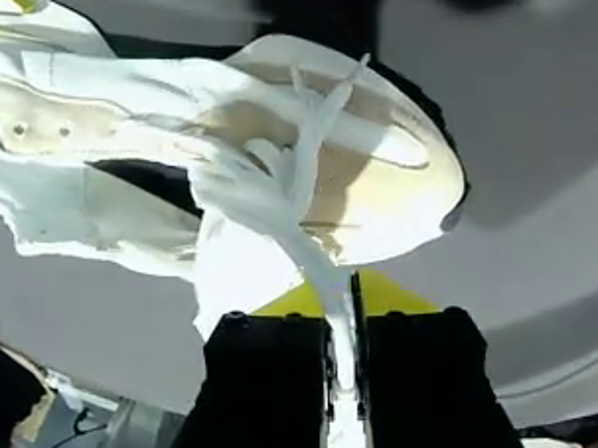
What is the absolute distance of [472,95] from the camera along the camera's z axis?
0.20 meters

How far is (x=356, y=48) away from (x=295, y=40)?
3.3cm

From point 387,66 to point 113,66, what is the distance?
13.1 centimetres

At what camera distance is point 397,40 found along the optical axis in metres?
0.18

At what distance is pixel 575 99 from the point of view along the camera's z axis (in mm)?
193

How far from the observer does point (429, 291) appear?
28.2 centimetres

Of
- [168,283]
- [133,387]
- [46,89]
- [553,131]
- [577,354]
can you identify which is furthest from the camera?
[133,387]

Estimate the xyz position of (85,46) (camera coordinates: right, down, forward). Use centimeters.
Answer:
(-11.9, -8.8, 19.1)

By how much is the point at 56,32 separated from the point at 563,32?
0.28m

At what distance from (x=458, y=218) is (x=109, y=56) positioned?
224 mm

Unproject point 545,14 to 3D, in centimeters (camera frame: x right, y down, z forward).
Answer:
(12.7, -10.2, 16.7)

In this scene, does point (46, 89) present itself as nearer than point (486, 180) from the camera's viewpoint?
Yes

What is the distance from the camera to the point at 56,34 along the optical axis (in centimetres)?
18.2

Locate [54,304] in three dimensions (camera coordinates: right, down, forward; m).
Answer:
(-0.227, 0.088, 0.341)

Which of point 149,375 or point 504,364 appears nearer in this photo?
point 504,364

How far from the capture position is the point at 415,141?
159 millimetres

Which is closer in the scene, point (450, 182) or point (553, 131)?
point (450, 182)

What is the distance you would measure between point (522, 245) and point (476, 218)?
0.05 metres

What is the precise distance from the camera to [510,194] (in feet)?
0.76

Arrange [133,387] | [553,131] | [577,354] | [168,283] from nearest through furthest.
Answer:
[553,131], [168,283], [577,354], [133,387]

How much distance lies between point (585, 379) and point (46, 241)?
501 mm

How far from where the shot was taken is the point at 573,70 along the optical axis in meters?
0.18

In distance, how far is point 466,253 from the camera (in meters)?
0.26
